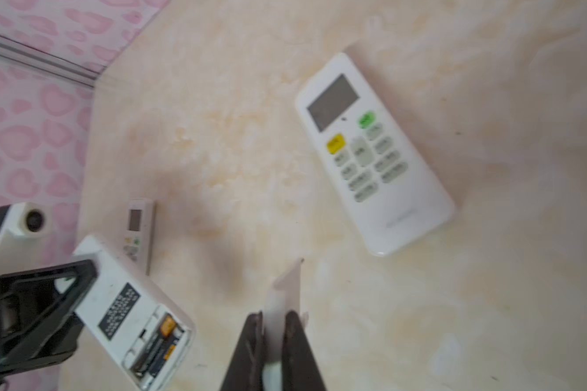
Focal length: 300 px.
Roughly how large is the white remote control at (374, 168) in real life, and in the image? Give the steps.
True span ≈ 13.0 cm
Opposite edges: (316, 73), (418, 238)
Span in the image = √((418 - 316)² + (238 - 73)²) = 194 px
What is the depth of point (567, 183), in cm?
14.0
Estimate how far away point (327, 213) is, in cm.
22.4
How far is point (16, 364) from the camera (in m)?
0.226
